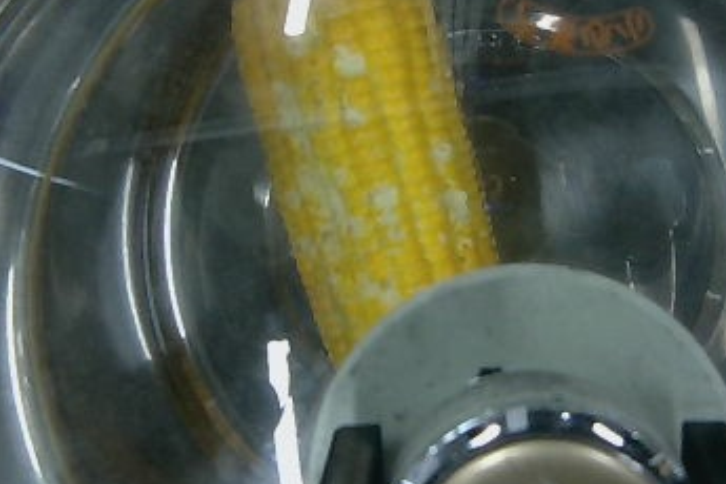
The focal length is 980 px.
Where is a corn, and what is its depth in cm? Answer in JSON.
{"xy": [373, 171], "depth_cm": 22.8}
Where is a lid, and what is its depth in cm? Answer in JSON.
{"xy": [171, 182], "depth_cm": 23.3}
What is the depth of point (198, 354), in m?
0.244
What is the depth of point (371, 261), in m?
0.232
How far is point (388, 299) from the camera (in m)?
0.231
